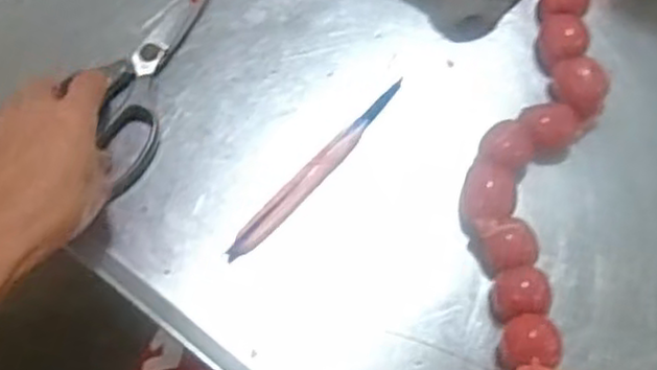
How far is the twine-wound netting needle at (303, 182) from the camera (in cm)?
54.1
